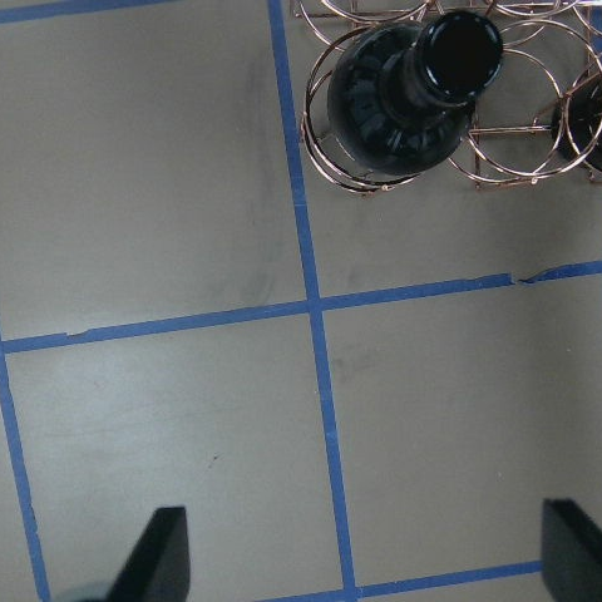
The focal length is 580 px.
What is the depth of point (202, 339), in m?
0.445
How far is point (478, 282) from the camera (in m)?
0.448
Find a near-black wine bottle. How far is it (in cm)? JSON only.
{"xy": [408, 82], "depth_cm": 20.7}
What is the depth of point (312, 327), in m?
0.447
